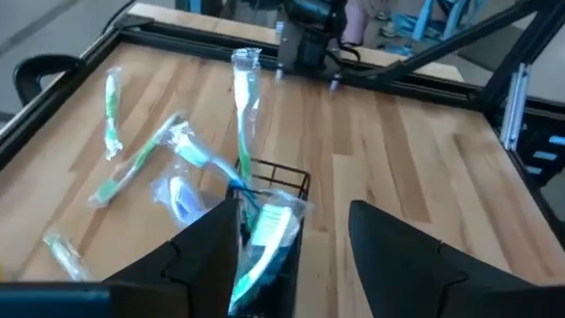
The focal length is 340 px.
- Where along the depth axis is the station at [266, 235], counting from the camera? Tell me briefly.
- I'd say 18.5 cm.
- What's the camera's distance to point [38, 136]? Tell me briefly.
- 42.9 cm from the camera.
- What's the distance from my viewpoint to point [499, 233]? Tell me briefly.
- Around 46.1 cm.
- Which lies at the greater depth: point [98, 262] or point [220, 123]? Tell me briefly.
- It would be point [220, 123].
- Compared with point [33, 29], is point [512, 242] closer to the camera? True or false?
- True.
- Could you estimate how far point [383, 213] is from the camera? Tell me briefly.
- Depth: 9.4 cm.
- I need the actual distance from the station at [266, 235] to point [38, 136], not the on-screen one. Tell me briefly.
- I'd say 40.3 cm.
